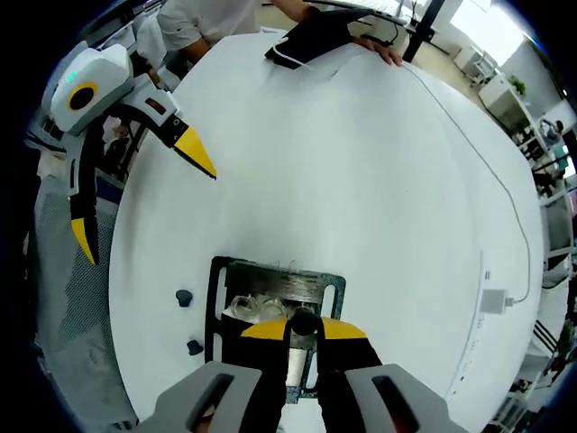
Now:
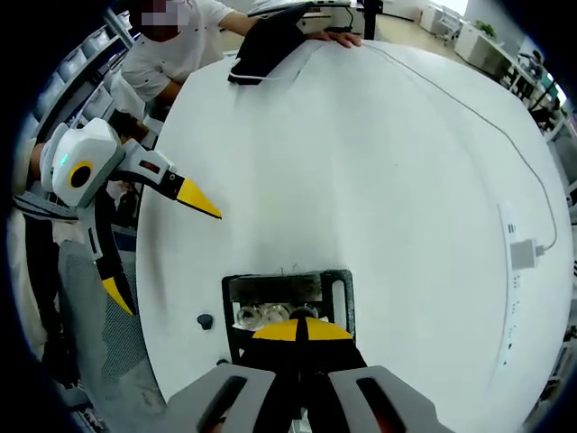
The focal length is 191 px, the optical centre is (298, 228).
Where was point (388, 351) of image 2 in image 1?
hidden
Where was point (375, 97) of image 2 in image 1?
[402, 120]
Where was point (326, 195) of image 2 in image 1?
[337, 199]
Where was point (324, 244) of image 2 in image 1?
[324, 245]
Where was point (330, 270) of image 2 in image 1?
[326, 273]
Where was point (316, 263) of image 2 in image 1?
[312, 264]
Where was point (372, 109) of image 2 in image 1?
[397, 131]
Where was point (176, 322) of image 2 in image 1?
[149, 292]
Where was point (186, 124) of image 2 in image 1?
[207, 85]
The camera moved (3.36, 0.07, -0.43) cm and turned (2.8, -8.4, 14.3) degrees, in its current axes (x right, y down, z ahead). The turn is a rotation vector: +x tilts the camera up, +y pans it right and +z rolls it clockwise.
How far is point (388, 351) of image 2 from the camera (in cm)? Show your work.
Same point in image 1: hidden, so can't triangulate
Estimated depth ≈ 15.8 cm
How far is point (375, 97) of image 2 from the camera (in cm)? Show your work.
Same point in image 1: (402, 120)
Lens distortion: too large to triangulate
Estimated depth ≈ 22.6 cm
